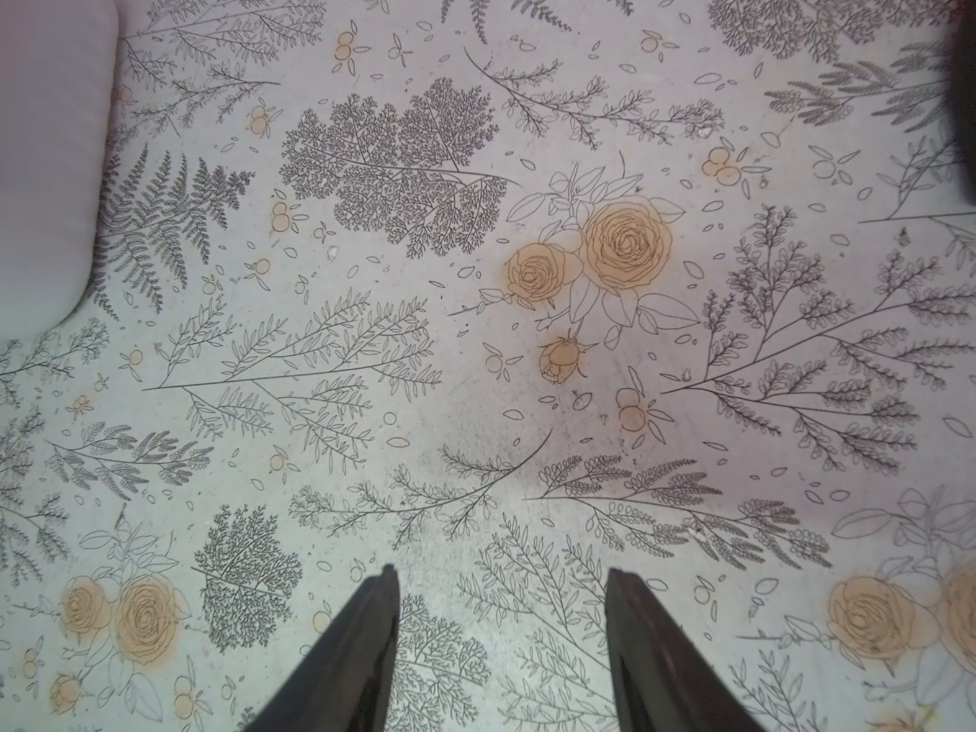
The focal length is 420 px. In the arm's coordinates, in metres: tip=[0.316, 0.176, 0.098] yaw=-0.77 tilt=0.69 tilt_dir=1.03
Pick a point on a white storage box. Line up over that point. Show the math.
White storage box: pixel (44, 231)
Where the gripper would land: (534, 536)
Error right in the image ≈ -0.236 m
Error up in the image ≈ 0.129 m
Image right, in the arm's axes = (cos(yaw), sin(yaw)) = (cos(-0.77), sin(-0.77)) = (0.718, -0.696)
Image up, in the arm's axes = (-sin(yaw), cos(yaw)) = (0.696, 0.718)
Move = error right × image right + error up × image up = -0.236 × (0.718, -0.696) + 0.129 × (0.696, 0.718) = (-0.080, 0.257) m
Target = tip + move = (0.316, 0.176) + (-0.080, 0.257) = (0.236, 0.433) m
Length of the move = √((-0.080)² + 0.257²) = 0.269 m
Lined up to begin with (within 0.02 m)? 0.269 ≥ 0.02, so no
